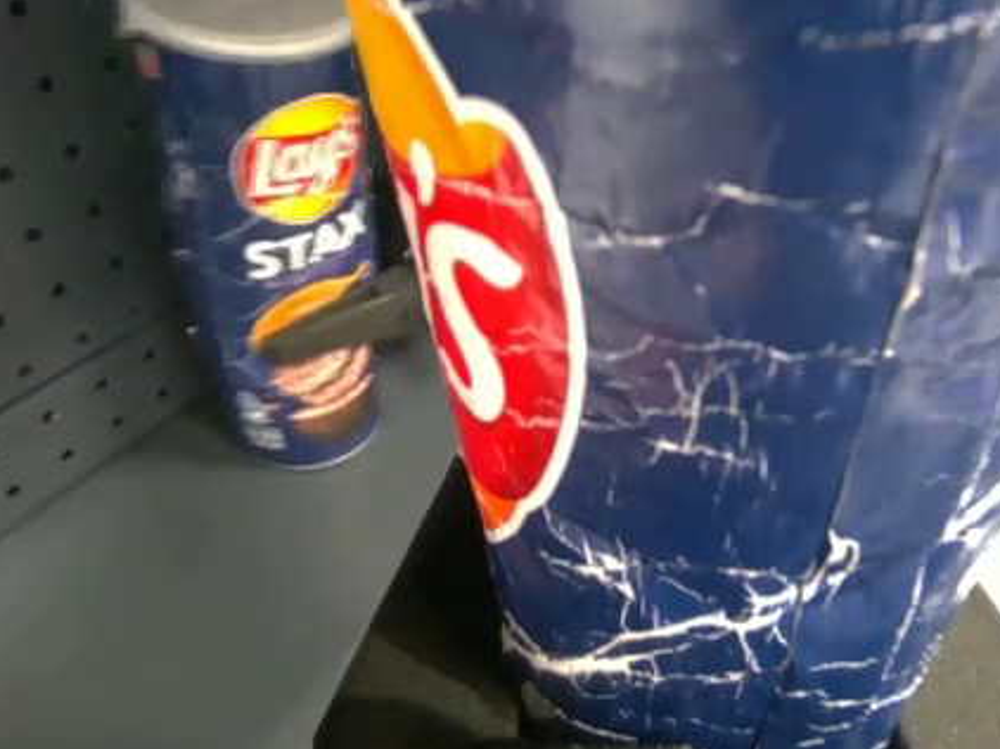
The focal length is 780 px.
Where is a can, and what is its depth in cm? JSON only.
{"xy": [247, 53], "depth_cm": 23.4}
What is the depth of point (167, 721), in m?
0.275
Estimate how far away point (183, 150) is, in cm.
25.3
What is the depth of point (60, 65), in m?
0.265
